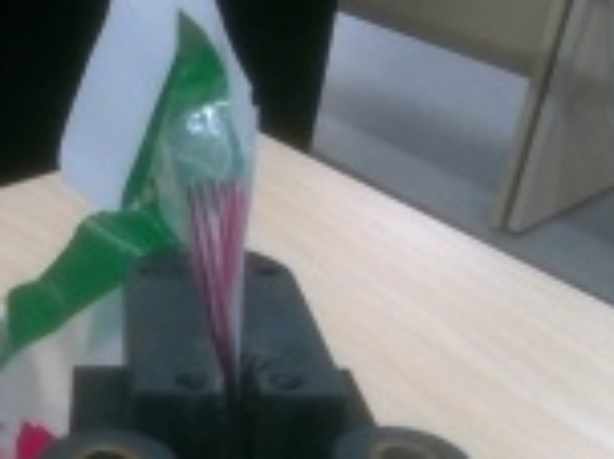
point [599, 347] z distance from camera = 0.5 m
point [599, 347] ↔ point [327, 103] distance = 2.0 m
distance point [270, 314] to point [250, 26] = 1.3 m
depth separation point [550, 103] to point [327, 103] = 0.7 m
